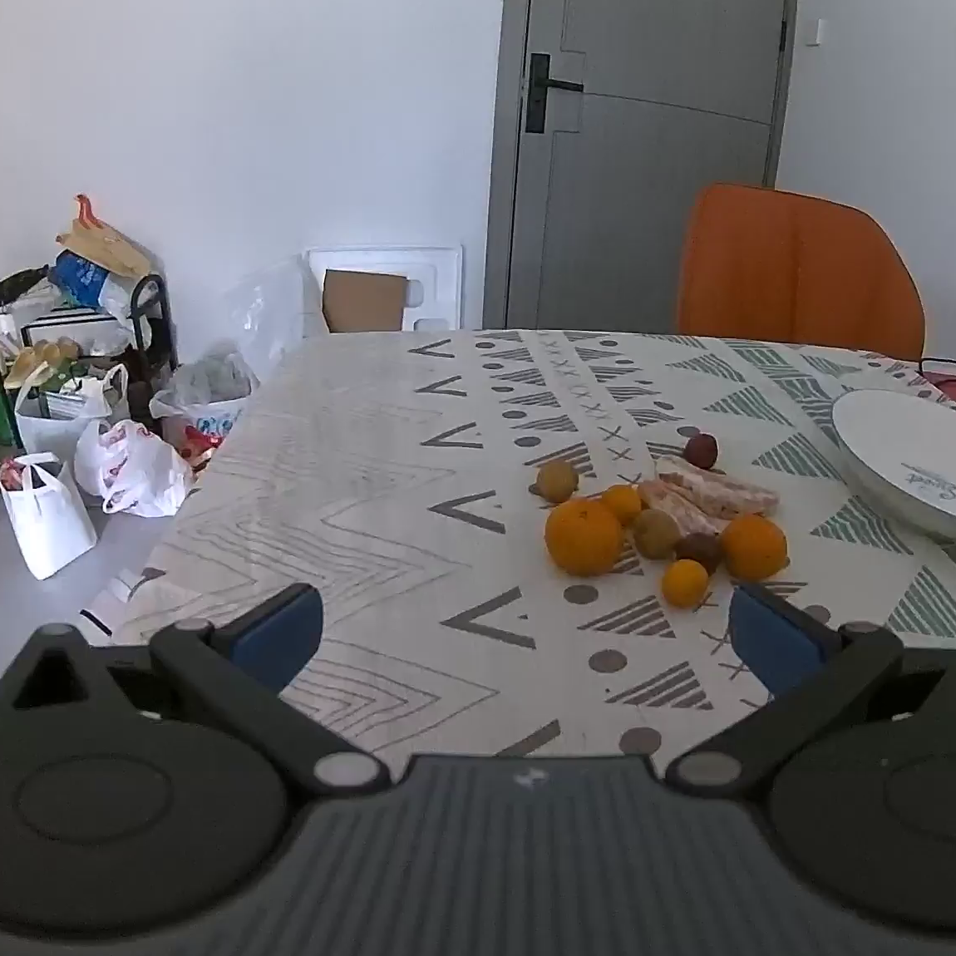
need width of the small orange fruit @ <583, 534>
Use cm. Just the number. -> 4.1
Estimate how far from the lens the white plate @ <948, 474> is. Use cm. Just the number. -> 43.9
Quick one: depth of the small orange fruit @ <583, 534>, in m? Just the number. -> 0.319
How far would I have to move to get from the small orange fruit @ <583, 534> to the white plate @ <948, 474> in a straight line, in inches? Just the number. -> 13.8
